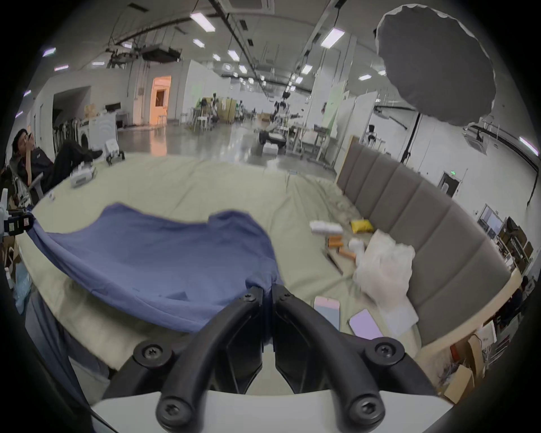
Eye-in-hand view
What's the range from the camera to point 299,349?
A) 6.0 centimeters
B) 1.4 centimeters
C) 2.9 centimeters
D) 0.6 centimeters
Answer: A
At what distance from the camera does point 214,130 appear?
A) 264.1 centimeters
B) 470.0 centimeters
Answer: B
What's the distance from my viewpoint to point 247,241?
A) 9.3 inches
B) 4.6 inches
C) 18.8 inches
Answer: C
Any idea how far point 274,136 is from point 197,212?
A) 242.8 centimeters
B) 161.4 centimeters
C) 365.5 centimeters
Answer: C
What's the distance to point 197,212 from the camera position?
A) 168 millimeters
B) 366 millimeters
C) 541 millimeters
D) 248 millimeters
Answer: C
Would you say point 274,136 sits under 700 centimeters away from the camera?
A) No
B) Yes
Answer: B
